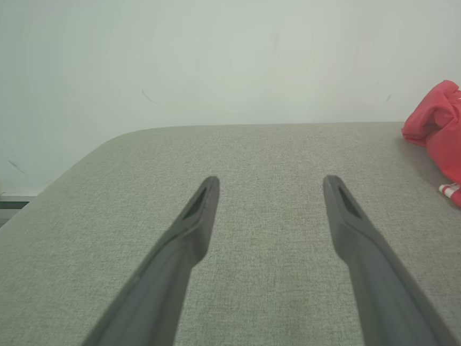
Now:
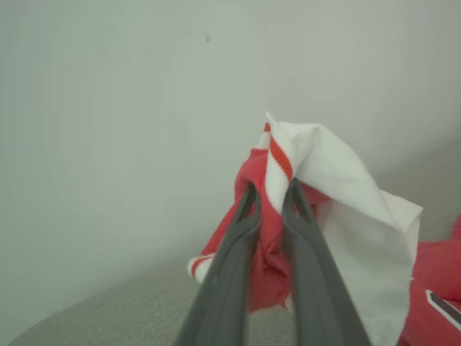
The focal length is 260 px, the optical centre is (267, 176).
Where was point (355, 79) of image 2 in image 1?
[421, 37]
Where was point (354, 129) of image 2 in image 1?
[407, 81]
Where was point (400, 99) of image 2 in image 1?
[456, 67]
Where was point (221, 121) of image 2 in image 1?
[305, 38]
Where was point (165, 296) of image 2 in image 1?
[236, 128]
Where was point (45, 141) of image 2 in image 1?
[183, 16]
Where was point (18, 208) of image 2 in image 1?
[149, 60]
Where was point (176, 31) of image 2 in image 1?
out of view
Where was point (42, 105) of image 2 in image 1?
out of view
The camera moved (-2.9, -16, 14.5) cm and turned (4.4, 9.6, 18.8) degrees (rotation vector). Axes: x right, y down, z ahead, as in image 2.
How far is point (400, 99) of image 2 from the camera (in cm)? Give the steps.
In image 1: (456, 67)
Lens distortion: too large to triangulate
Estimated depth ≈ 51.8 cm
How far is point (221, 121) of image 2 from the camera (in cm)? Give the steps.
In image 1: (305, 38)
Lens distortion: small
Without the rotation = (305, 38) rotated by (-4.4, -9.6, -18.8) degrees = (220, 64)
Shift in y = 64 - 121 = -57 px
Pixels from centre = 64 - 176 = -112 px
Depth = (focal length · move down - pixels from centre · move ahead) / shift = (260 · (-16) - (-112) · 14.5) / (-57) = (-4160 - (-1624)) / (-57) = -2536 / (-57) = 44.5 cm
